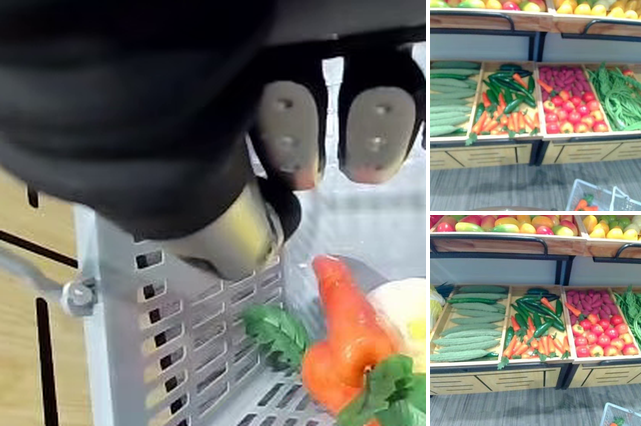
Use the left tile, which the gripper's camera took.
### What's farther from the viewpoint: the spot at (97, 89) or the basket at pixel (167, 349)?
The basket at pixel (167, 349).

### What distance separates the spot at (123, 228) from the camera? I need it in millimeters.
Approximately 82 millimeters.

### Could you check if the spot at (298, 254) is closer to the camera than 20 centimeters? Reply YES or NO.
NO

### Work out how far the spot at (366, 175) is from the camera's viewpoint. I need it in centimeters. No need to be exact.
About 10 centimeters.

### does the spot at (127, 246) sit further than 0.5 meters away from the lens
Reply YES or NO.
NO

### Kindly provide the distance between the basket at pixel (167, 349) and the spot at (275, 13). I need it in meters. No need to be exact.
About 0.23 meters, straight-line.

